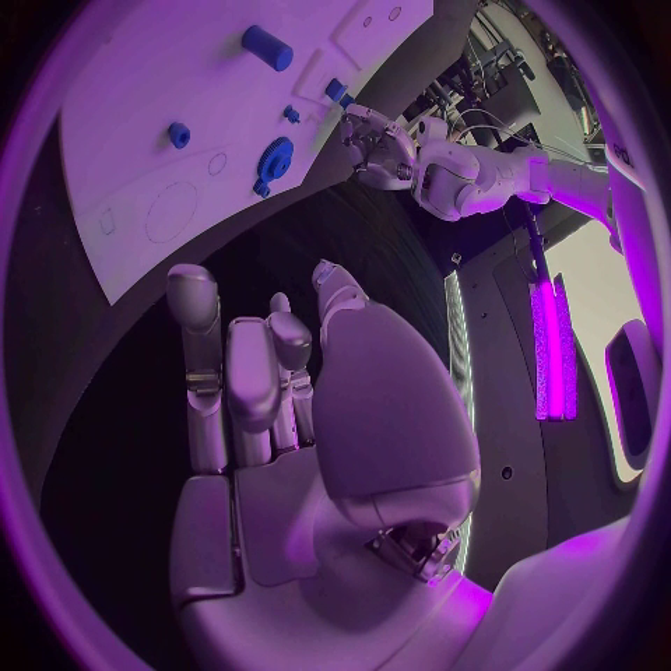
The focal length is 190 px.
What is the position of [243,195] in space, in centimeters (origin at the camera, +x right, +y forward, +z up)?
(-12.8, 23.0, 16.6)

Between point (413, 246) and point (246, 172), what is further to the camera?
point (413, 246)

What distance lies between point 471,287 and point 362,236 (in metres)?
1.57

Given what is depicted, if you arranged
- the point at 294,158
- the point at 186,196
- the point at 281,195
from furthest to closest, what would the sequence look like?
the point at 281,195 → the point at 294,158 → the point at 186,196

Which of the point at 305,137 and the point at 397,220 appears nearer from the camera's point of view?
the point at 305,137

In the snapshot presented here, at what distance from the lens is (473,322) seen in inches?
64.65

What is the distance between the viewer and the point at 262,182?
0.23 metres

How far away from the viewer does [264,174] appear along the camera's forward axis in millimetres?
216

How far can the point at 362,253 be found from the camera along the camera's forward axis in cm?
133.5

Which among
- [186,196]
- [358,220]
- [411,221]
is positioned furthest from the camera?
[411,221]

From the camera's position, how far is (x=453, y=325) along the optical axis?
185.5 centimetres

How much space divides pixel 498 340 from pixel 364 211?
5.032 ft

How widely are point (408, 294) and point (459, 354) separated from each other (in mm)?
708

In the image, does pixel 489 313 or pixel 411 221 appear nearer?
pixel 489 313

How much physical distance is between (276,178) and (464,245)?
109.23 inches

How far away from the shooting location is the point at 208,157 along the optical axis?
0.13 meters

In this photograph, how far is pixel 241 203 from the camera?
0.24 metres

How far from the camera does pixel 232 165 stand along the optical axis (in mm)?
166

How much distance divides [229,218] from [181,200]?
0.433ft

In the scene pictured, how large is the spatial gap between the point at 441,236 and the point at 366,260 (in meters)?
1.57

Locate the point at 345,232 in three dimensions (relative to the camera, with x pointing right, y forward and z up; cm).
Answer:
(10.8, 126.2, 58.7)

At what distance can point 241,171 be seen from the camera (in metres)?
0.19

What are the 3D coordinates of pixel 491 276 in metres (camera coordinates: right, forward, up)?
(1.908, 1.712, 0.566)
